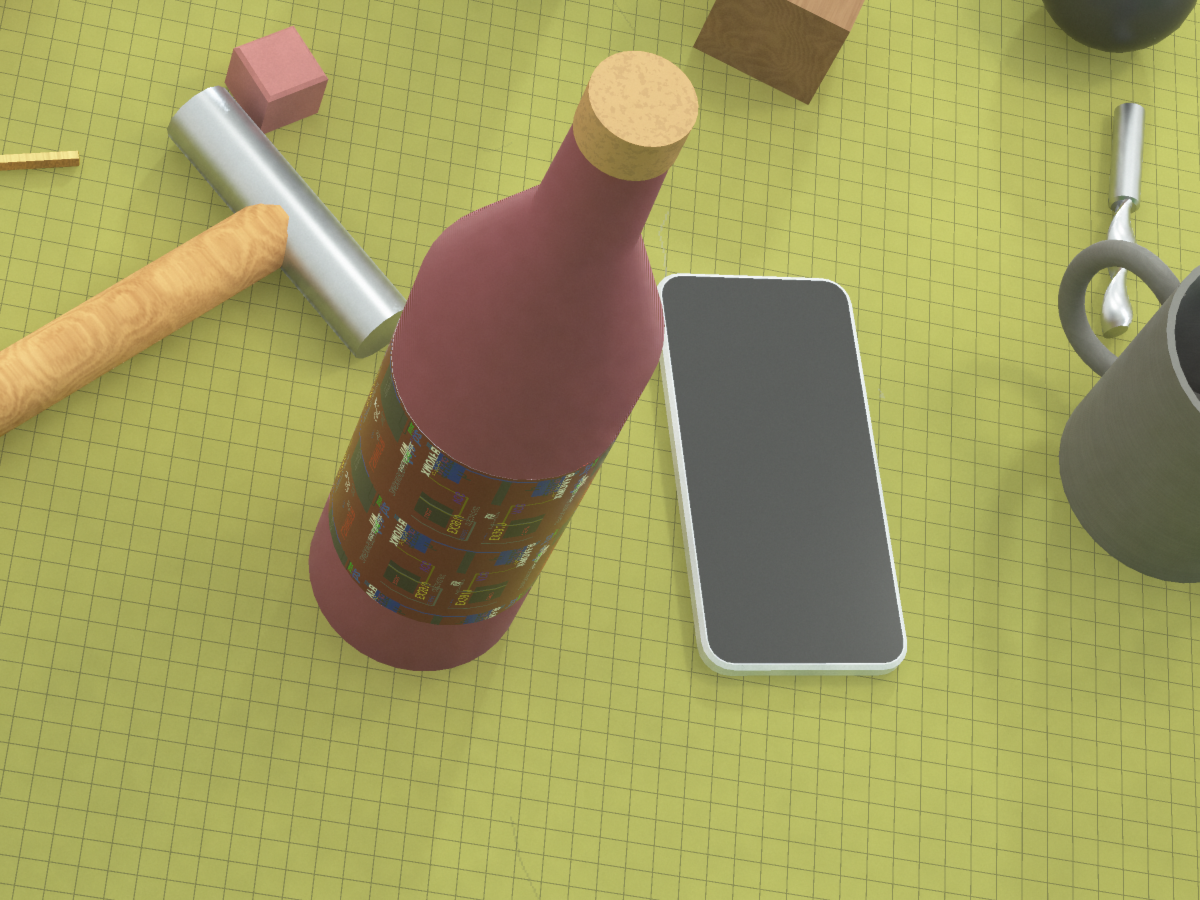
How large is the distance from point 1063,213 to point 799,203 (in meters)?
0.111

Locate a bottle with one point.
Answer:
(504, 387)

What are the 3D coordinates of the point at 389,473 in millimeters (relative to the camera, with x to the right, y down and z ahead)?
(-65, 7, 938)

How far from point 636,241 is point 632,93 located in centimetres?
6.0

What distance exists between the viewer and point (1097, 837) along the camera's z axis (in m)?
1.073

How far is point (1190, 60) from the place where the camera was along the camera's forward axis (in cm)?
124.9

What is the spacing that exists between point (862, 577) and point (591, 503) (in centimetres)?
10.1

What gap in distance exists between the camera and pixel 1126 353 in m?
1.100

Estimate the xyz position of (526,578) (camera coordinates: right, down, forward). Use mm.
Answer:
(-24, 42, 990)

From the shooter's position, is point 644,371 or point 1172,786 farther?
point 1172,786

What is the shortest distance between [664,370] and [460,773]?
0.179 m

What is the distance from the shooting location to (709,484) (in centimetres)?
108.9

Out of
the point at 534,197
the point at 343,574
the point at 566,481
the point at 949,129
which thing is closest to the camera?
the point at 534,197

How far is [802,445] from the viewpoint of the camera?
110.6 cm

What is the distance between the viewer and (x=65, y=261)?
3.519 feet

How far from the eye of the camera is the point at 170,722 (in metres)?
1.004

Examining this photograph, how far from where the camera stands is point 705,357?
111.3 centimetres

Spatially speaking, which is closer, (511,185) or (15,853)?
(15,853)
